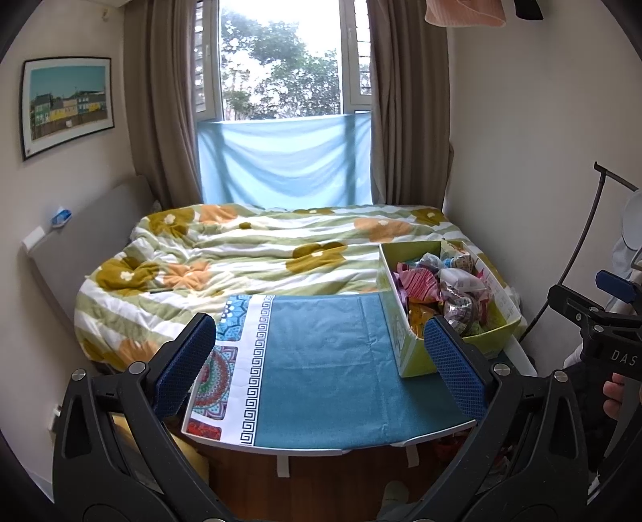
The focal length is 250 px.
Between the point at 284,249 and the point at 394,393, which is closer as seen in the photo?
the point at 394,393

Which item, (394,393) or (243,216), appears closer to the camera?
(394,393)

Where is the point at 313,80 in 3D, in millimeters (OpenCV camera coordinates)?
(-49, -1110, 1402)

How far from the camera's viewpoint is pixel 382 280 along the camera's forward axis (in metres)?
0.55

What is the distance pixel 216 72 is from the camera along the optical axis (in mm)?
1270

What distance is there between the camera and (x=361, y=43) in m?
1.25

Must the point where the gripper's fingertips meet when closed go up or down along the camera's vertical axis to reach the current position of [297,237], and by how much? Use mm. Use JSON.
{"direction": "up", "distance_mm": 71}

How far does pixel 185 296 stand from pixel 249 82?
4.581ft

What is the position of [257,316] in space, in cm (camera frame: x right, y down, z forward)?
(-15.7, 17.5, 57.6)

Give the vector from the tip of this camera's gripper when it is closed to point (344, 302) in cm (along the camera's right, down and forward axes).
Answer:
(5.9, 11.1, 48.1)

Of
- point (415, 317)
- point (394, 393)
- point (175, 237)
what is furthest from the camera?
point (175, 237)

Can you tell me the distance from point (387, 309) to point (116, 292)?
104.5cm

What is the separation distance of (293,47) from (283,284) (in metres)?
1.51

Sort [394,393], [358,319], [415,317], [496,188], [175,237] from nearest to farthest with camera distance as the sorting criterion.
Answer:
[394,393], [415,317], [358,319], [496,188], [175,237]

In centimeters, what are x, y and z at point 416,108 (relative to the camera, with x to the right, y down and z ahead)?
(62.2, -88.9, 134.9)

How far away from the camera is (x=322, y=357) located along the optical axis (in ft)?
1.55

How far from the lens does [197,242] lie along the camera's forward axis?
4.001ft

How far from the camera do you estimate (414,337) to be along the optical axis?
350 mm

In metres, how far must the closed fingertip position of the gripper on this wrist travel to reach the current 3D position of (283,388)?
0.37

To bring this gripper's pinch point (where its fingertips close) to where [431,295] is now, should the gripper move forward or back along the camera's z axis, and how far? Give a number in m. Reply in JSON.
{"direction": "forward", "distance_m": 0.282}

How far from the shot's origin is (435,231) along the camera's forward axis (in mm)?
1218

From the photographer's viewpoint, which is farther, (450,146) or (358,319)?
(450,146)

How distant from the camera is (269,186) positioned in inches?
67.33

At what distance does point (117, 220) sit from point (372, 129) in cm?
162.3

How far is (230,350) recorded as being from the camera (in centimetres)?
48.4

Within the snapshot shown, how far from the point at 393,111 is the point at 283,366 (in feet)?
4.79

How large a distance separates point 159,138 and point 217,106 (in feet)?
1.48
